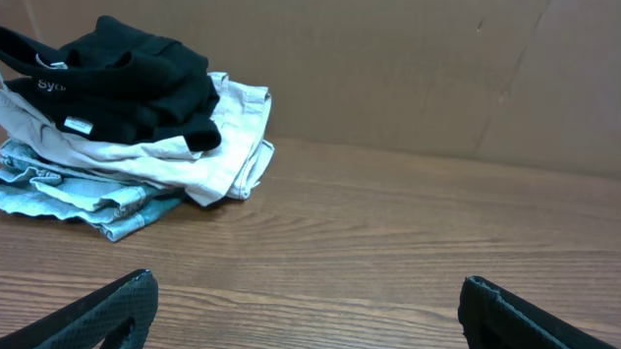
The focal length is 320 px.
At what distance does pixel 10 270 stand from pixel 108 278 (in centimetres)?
8.2

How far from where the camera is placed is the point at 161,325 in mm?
255

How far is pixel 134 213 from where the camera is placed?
33.5 cm

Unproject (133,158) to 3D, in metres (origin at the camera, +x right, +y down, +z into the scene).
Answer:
(-0.184, -0.016, 0.330)

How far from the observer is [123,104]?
329 millimetres

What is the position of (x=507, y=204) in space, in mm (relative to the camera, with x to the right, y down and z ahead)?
(319, 49, 512)

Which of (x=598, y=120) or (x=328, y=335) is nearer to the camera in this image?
(x=328, y=335)

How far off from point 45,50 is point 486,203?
0.609m

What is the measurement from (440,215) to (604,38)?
0.436 m

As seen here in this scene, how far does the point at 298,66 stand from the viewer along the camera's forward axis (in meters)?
0.547

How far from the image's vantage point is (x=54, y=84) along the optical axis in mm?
304

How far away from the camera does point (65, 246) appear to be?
1.016ft

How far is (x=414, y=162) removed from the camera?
0.599 m

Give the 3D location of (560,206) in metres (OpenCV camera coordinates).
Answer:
(0.422, 0.055, 0.532)

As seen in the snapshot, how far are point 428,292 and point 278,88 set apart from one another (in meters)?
0.406

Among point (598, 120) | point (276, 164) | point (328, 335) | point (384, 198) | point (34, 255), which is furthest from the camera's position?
point (598, 120)

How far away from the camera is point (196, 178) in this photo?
34.1cm

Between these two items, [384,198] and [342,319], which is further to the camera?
[384,198]

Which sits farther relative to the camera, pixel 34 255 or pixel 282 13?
pixel 282 13

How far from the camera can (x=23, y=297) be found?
0.259 metres

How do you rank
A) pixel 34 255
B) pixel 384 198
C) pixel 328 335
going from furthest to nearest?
1. pixel 384 198
2. pixel 34 255
3. pixel 328 335

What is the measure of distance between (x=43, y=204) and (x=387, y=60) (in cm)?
51.5

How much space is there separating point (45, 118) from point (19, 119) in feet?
0.079
